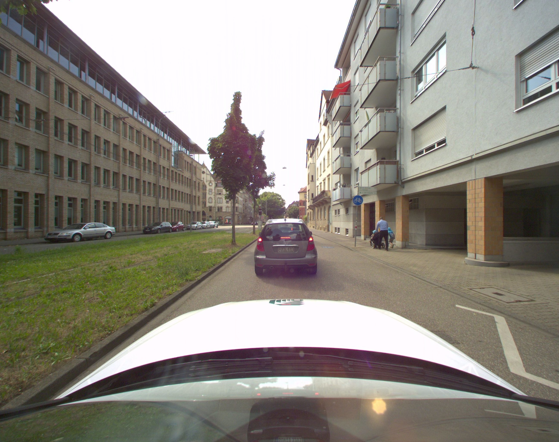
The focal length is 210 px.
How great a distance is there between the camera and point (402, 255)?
9059 millimetres

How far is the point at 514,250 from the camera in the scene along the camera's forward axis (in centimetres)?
670

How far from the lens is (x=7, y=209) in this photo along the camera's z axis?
1507 centimetres

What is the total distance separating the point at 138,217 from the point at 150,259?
2537cm

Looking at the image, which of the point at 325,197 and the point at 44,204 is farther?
the point at 325,197

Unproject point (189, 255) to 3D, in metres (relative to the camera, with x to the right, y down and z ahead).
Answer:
(-3.82, 1.44, 8.46)

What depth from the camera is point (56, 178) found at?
18.2m

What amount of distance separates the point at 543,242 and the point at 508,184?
3.60 metres

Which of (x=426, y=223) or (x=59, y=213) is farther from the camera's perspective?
(x=59, y=213)

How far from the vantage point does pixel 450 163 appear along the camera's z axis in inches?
306

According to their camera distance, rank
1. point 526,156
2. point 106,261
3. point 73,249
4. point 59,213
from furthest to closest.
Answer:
point 59,213, point 73,249, point 106,261, point 526,156

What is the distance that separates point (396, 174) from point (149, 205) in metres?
32.6

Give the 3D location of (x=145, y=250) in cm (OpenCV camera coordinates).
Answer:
(-669, 149, 1018)

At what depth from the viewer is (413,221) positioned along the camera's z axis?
40.1 ft

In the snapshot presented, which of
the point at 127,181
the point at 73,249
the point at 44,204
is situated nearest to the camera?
the point at 73,249

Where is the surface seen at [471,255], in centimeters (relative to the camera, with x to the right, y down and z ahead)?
(636, 120, 708)

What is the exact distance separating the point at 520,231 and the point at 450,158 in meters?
7.73

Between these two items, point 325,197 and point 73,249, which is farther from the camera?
point 325,197

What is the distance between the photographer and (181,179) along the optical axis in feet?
136

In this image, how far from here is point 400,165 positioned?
10.9m

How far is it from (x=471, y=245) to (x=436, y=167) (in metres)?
3.40

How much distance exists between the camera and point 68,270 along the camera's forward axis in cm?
593

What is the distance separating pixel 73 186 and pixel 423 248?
28.6m
